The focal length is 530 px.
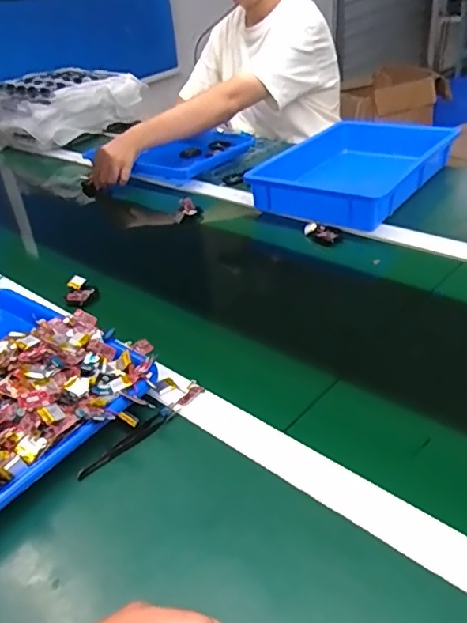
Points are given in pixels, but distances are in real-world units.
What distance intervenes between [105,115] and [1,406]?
1.037 metres

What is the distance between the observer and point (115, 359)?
56.9 cm

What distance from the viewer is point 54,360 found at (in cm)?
53.7

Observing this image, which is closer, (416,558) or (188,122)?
(416,558)

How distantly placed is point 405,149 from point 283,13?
0.410 meters

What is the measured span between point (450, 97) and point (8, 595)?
2.556 meters

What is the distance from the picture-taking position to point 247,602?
0.369 m

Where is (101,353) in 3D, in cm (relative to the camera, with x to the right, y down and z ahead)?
(-14.2, 4.5, 56.9)

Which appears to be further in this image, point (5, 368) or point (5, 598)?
point (5, 368)

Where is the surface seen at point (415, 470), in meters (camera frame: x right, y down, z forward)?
(0.157, 0.138, 0.459)

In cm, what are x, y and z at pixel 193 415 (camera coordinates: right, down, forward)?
(-4.0, 10.3, 52.3)

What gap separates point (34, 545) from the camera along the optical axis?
1.398 ft

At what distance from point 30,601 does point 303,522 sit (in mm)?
214

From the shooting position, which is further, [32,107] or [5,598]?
[32,107]

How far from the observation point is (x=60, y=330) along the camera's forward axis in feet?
1.978

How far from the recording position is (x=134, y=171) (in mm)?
1053

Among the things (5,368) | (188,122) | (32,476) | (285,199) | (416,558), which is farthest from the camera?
(188,122)

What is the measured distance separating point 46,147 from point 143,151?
0.367m

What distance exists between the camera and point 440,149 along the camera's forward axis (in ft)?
2.985

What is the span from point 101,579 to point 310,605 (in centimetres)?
15.4

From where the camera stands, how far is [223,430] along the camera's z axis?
50.1cm

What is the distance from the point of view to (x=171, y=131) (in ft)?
3.476

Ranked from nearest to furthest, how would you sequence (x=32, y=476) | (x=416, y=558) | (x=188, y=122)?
1. (x=416, y=558)
2. (x=32, y=476)
3. (x=188, y=122)
